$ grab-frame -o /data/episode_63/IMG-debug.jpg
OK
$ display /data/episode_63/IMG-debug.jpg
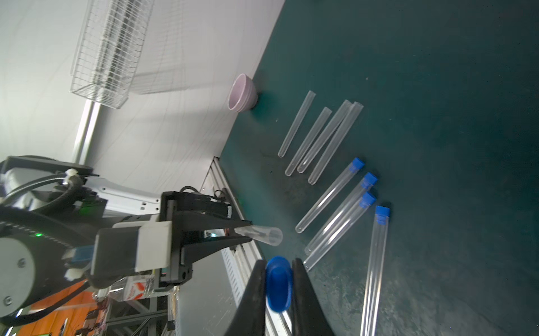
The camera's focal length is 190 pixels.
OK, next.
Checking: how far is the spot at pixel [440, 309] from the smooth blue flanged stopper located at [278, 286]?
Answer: ~8.1 inches.
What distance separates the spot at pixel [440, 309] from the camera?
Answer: ~7.2 inches.
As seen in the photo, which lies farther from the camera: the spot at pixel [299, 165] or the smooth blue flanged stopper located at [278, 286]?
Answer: The spot at pixel [299, 165].
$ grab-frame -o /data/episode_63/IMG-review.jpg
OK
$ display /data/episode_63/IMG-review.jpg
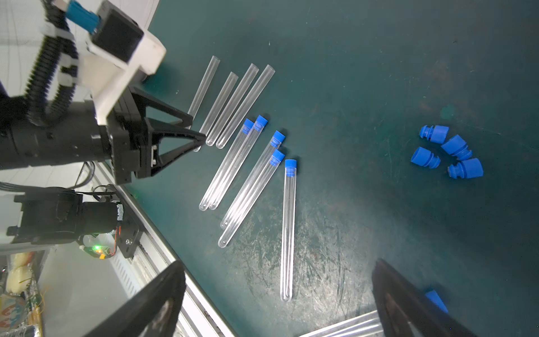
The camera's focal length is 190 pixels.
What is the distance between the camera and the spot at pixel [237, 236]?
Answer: ~10.9 inches.
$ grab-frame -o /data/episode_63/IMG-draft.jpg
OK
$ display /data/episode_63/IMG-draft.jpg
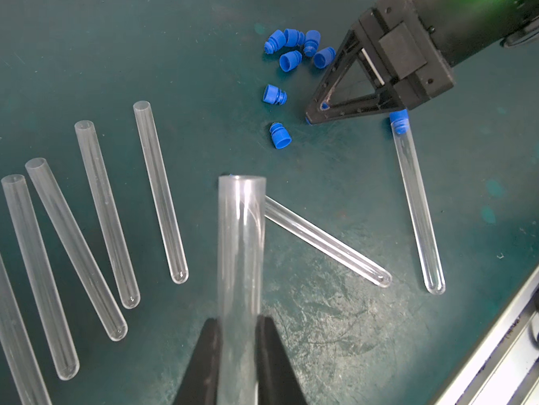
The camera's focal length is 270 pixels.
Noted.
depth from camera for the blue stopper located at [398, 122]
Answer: ~10.8 inches.
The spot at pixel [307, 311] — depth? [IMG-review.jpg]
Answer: ~8.5 inches.
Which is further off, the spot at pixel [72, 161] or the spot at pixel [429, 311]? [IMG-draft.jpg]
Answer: The spot at pixel [429, 311].
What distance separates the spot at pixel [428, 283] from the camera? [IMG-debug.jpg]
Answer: ~7.6 inches.
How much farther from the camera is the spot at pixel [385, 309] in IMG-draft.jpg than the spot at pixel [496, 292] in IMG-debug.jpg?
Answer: 3.2 inches.
